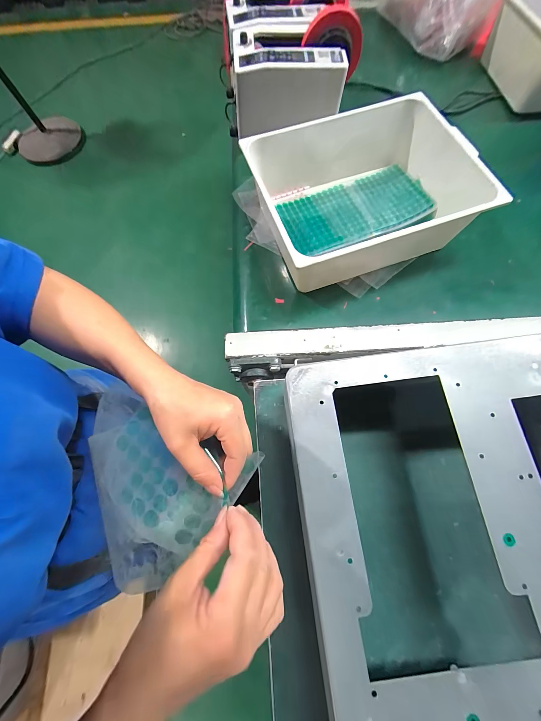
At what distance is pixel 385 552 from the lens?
1.317 ft

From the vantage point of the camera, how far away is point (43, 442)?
8.27 inches

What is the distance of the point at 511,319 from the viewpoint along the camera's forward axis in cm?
46.7

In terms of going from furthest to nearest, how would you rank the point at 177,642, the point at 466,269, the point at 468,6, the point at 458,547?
the point at 468,6, the point at 466,269, the point at 458,547, the point at 177,642

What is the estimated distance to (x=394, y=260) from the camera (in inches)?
19.29

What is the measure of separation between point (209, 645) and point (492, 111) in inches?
43.47

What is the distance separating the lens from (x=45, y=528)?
0.682ft

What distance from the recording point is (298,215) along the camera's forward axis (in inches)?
21.00

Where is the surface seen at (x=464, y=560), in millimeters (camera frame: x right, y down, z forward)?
(276, 284, 377)

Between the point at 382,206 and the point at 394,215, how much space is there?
33mm

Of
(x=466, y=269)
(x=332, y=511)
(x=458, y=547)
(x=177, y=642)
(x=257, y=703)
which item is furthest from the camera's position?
(x=257, y=703)

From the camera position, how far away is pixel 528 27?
24.55 inches

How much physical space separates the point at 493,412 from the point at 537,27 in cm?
96.8

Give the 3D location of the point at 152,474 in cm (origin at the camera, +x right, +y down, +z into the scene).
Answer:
(-10.3, 10.0, 23.3)

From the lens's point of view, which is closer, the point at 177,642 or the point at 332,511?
the point at 177,642

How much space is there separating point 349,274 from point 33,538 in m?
0.507

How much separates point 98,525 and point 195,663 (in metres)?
0.237

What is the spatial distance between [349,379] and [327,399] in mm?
37

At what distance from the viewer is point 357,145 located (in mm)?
532

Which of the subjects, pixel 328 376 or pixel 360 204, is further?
pixel 360 204

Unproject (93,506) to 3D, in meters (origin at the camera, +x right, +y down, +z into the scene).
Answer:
(-0.207, 0.171, 0.311)

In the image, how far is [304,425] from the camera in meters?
0.306

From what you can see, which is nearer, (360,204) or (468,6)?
(360,204)
